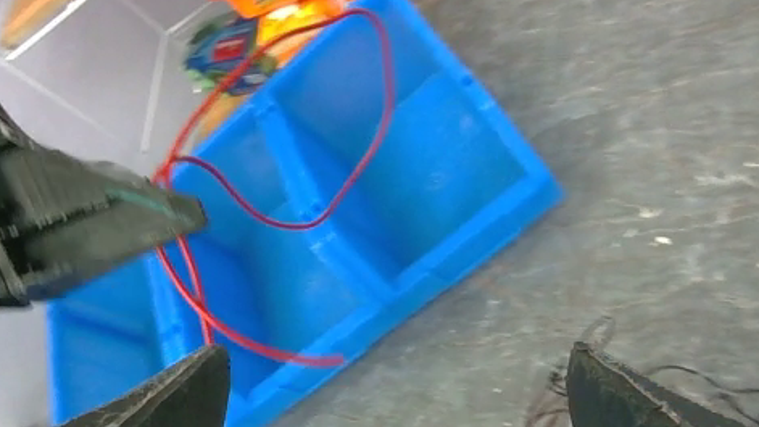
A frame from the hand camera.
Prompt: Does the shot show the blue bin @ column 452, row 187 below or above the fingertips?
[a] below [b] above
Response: b

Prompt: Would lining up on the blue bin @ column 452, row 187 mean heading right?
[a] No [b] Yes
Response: b

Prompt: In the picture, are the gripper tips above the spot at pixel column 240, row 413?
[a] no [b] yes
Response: b

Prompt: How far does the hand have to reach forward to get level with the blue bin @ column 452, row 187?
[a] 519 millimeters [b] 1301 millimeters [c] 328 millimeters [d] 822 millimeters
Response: c

